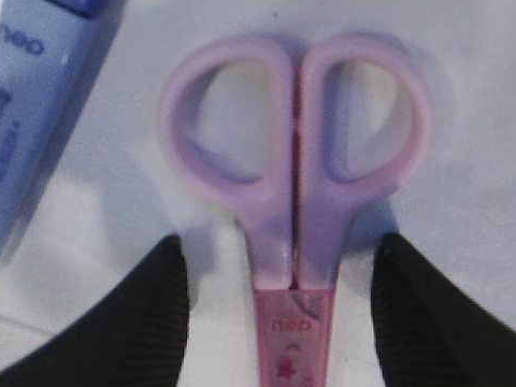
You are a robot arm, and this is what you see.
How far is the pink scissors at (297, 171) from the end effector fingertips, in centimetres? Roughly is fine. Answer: 2 centimetres
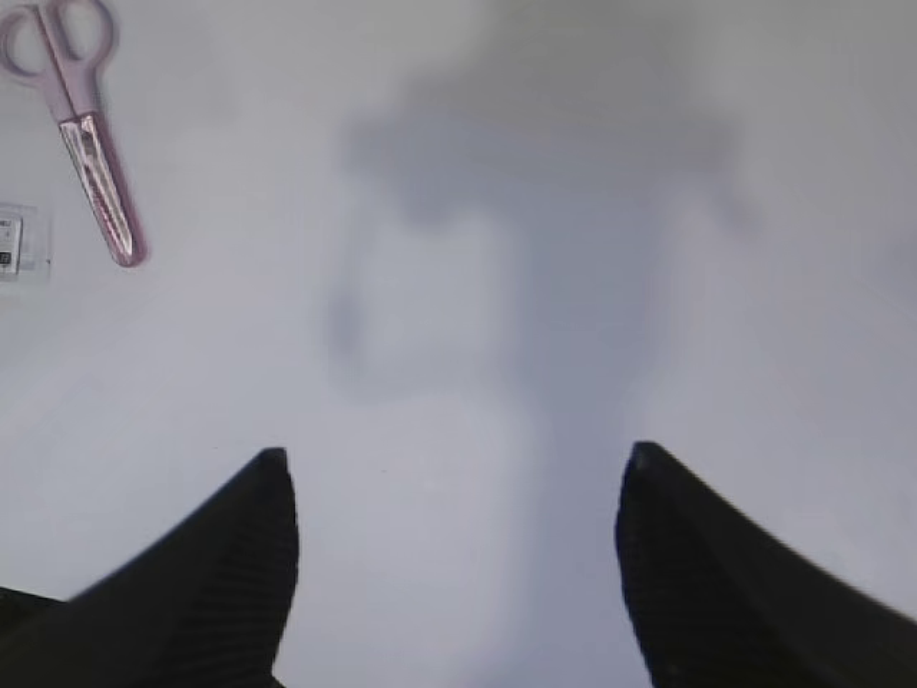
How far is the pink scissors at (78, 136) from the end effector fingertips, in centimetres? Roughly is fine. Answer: 28 centimetres
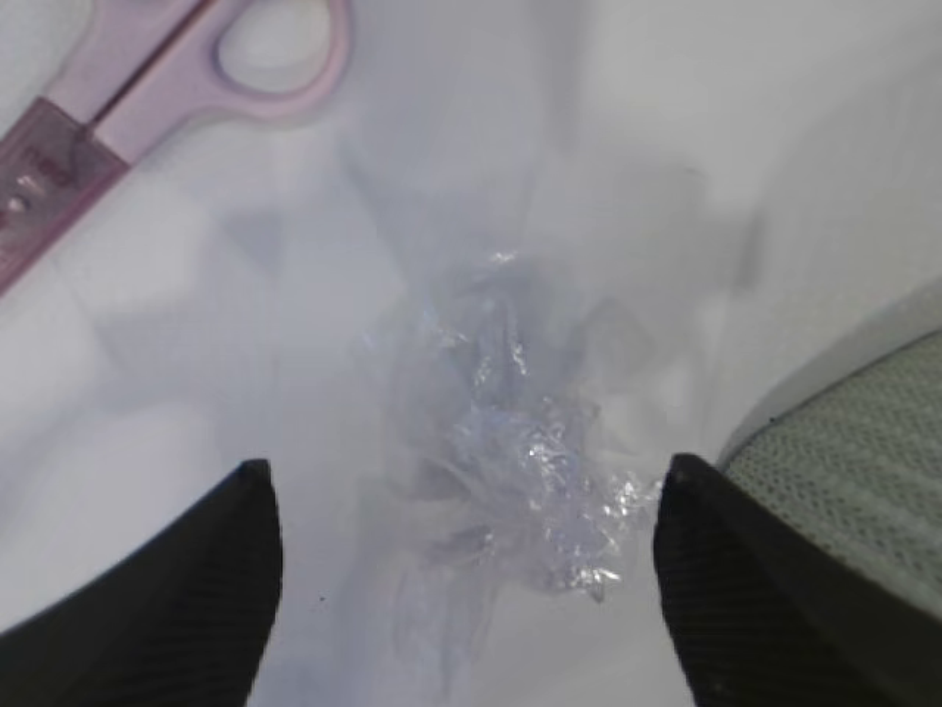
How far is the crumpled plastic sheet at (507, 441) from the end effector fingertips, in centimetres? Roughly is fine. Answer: 7 centimetres
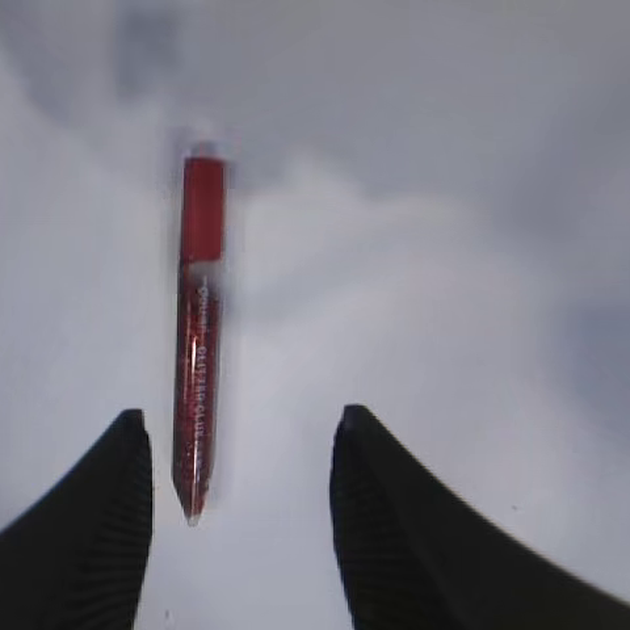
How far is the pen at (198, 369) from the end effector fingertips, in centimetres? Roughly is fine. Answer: 10 centimetres
